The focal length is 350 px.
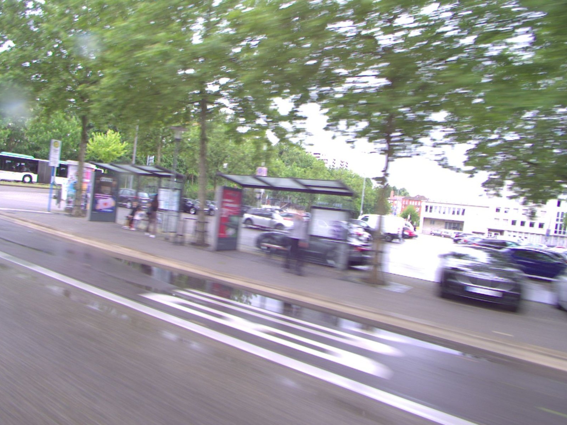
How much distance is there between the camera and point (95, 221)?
16.5m

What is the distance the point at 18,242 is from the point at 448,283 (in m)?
11.4

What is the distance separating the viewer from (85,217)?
58.5ft

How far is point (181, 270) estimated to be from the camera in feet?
28.8

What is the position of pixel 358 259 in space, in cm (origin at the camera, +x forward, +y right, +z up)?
(1287, 271, -167)

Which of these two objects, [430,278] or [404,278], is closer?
[404,278]

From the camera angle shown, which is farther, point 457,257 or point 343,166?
point 343,166

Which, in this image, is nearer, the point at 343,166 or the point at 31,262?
the point at 31,262

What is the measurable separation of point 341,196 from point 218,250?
15.5 feet

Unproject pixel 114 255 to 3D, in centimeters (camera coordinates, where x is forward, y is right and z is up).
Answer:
(1008, -502, -122)

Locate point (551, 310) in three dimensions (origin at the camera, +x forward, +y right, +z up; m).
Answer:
(10.29, 7.58, -2.70)

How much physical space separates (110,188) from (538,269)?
21835 millimetres

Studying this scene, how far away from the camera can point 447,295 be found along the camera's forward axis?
364 inches

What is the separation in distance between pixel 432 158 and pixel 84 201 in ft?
59.5

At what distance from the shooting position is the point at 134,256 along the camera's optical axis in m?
9.67

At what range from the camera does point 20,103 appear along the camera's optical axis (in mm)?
14325

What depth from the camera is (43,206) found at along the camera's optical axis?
834 inches

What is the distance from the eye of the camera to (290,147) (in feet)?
46.0

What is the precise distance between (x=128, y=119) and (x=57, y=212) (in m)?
8.77

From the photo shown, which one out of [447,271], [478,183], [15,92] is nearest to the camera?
[447,271]

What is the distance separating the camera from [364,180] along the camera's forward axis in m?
75.8

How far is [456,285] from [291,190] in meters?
6.16

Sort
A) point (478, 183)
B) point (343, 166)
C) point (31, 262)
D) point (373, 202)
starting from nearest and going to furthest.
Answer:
point (31, 262)
point (478, 183)
point (343, 166)
point (373, 202)
